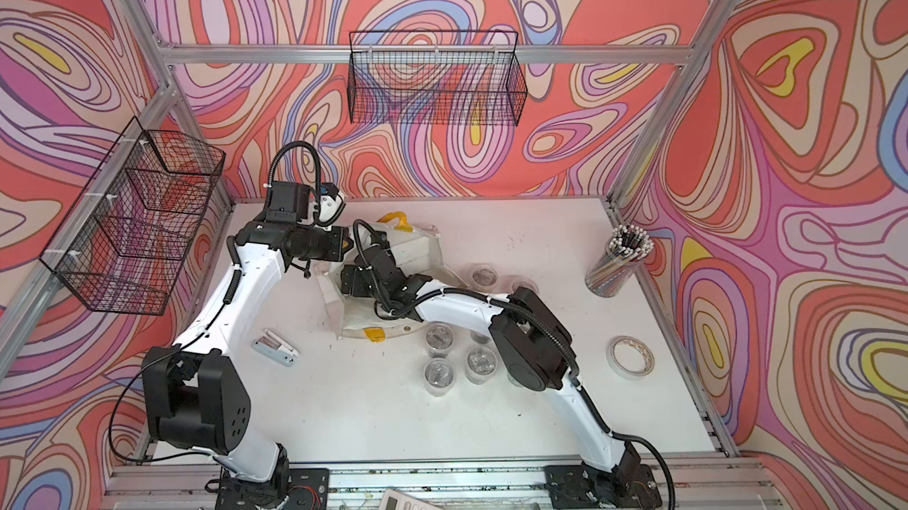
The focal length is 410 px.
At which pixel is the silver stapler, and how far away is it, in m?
(272, 347), 0.905 m
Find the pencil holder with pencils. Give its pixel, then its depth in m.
(627, 243), 0.925 m
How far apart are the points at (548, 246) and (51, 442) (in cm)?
110.5
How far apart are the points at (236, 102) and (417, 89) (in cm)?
45.0
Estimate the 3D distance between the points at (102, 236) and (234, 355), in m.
0.423
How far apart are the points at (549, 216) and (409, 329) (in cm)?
65.6
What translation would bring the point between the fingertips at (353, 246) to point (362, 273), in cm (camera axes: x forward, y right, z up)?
-7.2, 2.7, -4.8
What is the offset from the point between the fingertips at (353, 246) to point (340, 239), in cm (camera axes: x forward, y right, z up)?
-10.7, -1.0, 1.5
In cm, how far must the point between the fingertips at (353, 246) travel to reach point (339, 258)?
11.1
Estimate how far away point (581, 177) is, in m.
1.221
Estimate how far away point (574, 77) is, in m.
0.987
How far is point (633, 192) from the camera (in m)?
1.191
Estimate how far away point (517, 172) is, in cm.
118.1
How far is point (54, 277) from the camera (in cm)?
60.8
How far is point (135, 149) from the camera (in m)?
0.789
